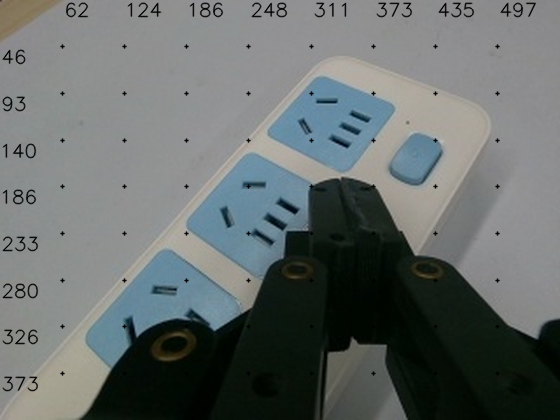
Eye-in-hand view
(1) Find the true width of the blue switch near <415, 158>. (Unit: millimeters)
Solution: 12 millimetres
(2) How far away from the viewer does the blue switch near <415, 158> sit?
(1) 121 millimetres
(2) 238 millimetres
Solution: (1) 121 millimetres
